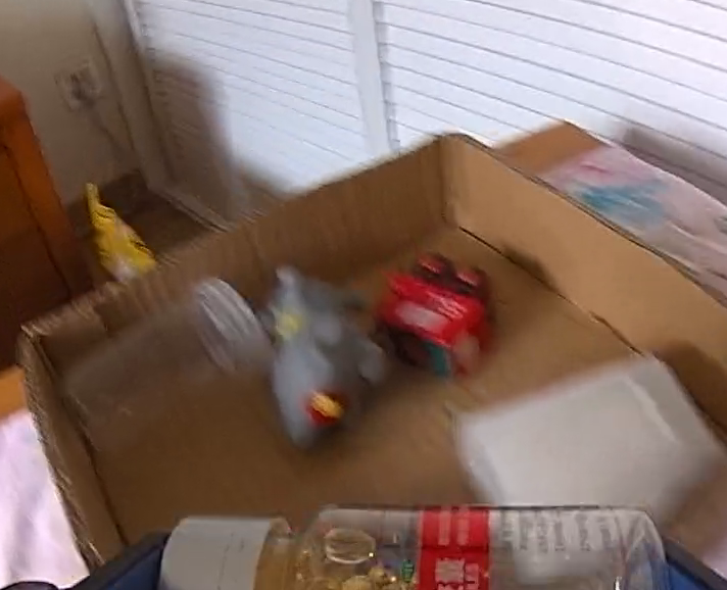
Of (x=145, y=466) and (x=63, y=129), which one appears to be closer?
(x=145, y=466)

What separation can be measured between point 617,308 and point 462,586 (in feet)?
0.83

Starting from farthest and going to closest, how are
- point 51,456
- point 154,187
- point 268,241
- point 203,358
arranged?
point 154,187 → point 268,241 → point 203,358 → point 51,456

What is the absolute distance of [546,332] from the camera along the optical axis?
1.191 feet

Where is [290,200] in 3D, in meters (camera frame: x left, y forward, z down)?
(0.037, 0.380, -0.048)

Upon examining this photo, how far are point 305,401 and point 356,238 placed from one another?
0.13 m

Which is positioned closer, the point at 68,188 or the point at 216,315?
the point at 216,315

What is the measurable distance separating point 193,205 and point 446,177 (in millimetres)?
1230

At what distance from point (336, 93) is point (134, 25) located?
0.64 m

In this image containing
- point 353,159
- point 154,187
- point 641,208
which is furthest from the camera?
point 154,187

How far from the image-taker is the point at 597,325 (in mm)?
360

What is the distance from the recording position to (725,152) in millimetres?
555

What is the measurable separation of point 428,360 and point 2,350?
1.00 m

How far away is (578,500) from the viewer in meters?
0.24

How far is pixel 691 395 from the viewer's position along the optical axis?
0.31 metres

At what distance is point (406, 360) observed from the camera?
1.182 ft

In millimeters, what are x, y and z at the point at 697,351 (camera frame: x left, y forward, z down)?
(-141, 298, 22)

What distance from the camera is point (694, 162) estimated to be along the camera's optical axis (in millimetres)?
586

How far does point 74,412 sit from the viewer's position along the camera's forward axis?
329 mm

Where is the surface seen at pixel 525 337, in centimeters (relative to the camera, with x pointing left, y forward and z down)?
(-7.9, 36.4, 2.0)

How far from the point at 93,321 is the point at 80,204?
1.29 metres

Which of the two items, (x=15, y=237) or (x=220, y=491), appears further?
(x=15, y=237)

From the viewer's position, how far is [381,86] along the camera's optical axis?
862 mm
